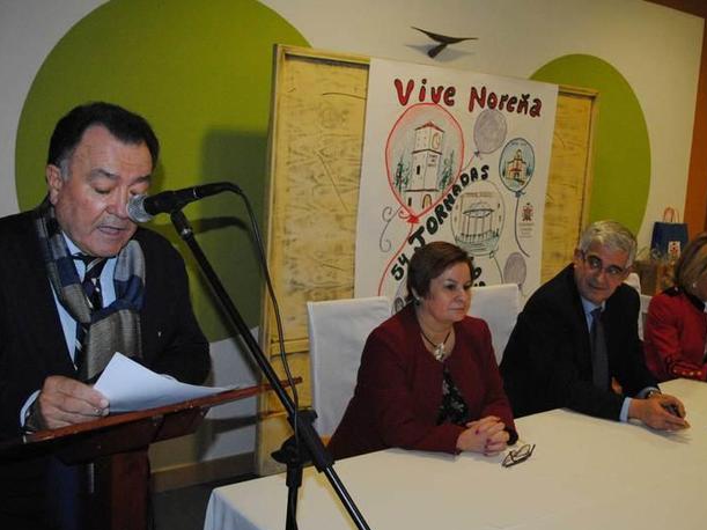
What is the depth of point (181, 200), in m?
1.053
